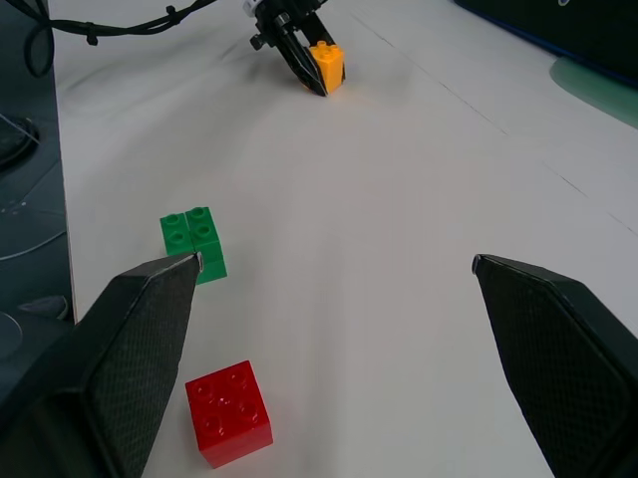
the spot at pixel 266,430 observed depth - 17 cm
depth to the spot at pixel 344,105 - 40 cm
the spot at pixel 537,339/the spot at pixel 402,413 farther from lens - the spot at pixel 402,413
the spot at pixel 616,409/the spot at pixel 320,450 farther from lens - the spot at pixel 320,450
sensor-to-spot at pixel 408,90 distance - 42 cm
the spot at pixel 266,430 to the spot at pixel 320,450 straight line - 4 cm
